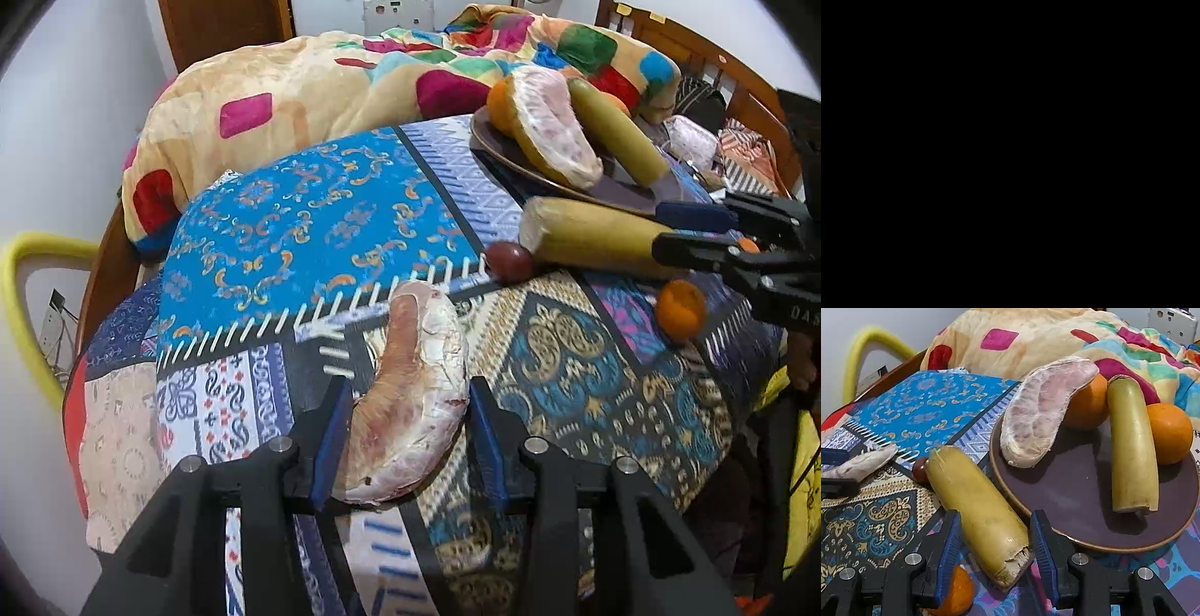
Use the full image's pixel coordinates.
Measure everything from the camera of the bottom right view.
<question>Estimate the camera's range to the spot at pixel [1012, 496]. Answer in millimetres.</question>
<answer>Approx. 142 millimetres.</answer>
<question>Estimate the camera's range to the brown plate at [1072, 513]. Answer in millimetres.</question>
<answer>Approx. 148 millimetres.</answer>
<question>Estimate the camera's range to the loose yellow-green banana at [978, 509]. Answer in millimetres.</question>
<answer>Approx. 128 millimetres.</answer>
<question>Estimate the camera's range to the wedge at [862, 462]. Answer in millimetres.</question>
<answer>Approx. 177 millimetres.</answer>
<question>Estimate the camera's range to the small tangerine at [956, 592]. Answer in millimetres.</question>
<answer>Approx. 100 millimetres.</answer>
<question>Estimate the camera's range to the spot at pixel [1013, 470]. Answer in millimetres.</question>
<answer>Approx. 168 millimetres.</answer>
